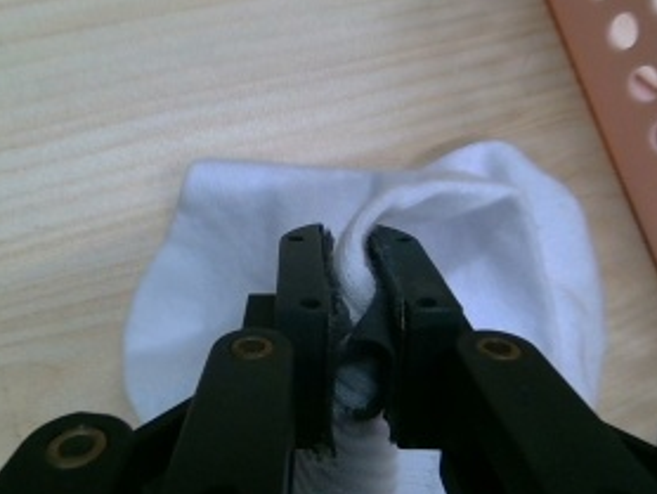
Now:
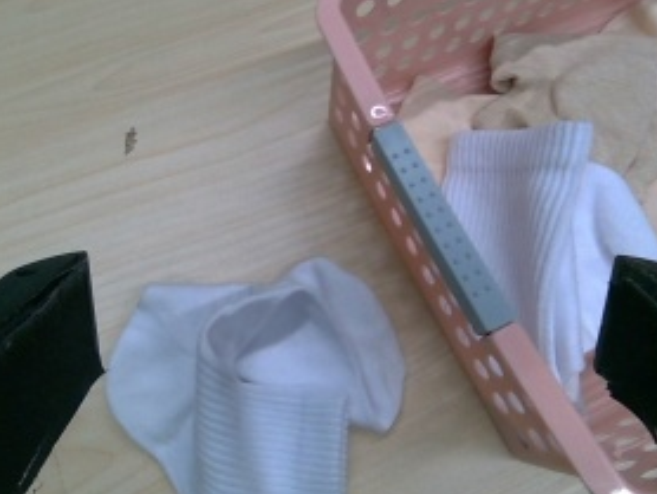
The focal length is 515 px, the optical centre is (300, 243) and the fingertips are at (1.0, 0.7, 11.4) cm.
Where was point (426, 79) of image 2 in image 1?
out of view
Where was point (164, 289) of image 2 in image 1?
[220, 170]
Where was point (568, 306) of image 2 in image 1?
out of view
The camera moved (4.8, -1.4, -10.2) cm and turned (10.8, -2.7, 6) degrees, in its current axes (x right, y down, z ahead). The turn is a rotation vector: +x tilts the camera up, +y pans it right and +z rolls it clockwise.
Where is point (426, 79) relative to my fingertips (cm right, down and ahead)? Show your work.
Match in image 1: out of view, so can't triangulate
Depth ≈ 27.4 cm
Right of the camera = (x - centre x) × depth / focal length = (426 - 300) × 27.4 / 515 = 6.7 cm
Down from the camera = (y - centre y) × depth / focal length = (79 - 243) × 27.4 / 515 = -8.7 cm
Offset = (right, down, depth) - fingertips = (6.7, -8.7, 27.4) - (1.0, 0.7, 11.4) = (5.7, -9.4, 16.0) cm
Would the fingertips close on that exact spot? no
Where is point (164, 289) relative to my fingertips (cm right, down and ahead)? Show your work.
Match in image 1: (220, 170)
Lens distortion: small
Corrected for the turn = (220, 170) rotated by (-10.8, 2.7, -6) degrees = (243, 275)
Parallax in x = 243 - 164 = 79 px
Pixels from centre = 243 - 300 = -57 px
Depth = (focal length × move right - pixels from centre × move ahead) / parallax = (515 × 4.8 - (-57) × (-10.2)) / 79 = (2472 - 581.4) / 79 = 1890.6 / 79 = 23.9 cm
Right of the camera = (x - centre x) × depth / focal length = (164 - 300) × 23.9 / 515 = -6.3 cm
Down from the camera = (y - centre y) × depth / focal length = (289 - 243) × 23.9 / 515 = 2.1 cm
Offset = (right, down, depth) - fingertips = (-6.3, 2.1, 23.9) - (1.0, 0.7, 11.4) = (-7.3, 1.4, 12.5) cm
Would the fingertips close on that exact spot? no
